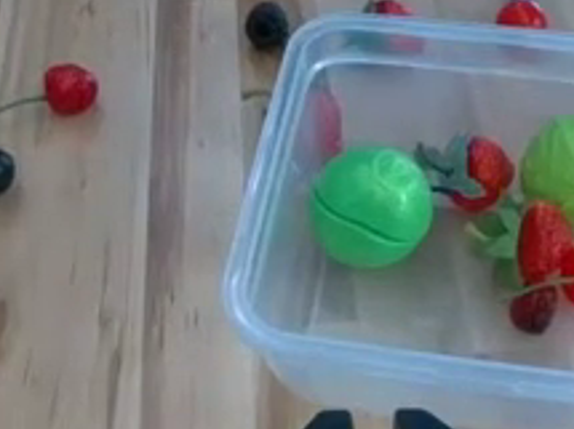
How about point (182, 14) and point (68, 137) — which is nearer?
point (68, 137)

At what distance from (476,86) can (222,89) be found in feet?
0.42

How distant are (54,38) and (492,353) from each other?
0.960ft

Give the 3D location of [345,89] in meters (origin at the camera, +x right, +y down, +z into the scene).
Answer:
(0.028, -0.058, 0.417)

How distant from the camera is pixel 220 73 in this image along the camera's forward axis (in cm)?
46.4

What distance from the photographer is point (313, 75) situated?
15.44 inches

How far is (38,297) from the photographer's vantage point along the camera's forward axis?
1.207 feet

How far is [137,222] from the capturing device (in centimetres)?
39.4

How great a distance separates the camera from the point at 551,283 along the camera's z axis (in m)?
0.36

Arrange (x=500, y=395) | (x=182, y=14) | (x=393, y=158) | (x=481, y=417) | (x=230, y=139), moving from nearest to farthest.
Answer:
(x=500, y=395)
(x=481, y=417)
(x=393, y=158)
(x=230, y=139)
(x=182, y=14)

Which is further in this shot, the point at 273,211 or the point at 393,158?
the point at 393,158

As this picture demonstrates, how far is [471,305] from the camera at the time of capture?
14.15 inches

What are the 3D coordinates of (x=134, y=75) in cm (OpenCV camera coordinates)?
(-7.9, -7.1, 46.1)

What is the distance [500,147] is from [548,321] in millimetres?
90

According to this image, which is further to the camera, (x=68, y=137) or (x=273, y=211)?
(x=68, y=137)

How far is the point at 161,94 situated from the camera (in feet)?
1.47

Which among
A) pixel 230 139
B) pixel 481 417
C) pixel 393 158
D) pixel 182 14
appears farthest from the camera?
pixel 182 14

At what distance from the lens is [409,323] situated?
354 millimetres

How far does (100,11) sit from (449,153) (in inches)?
8.62

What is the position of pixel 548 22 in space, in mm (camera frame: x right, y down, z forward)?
(150, -109, 512)

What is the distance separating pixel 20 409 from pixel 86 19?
24.5 cm

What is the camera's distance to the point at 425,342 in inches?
13.74

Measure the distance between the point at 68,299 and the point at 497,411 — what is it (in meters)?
0.18
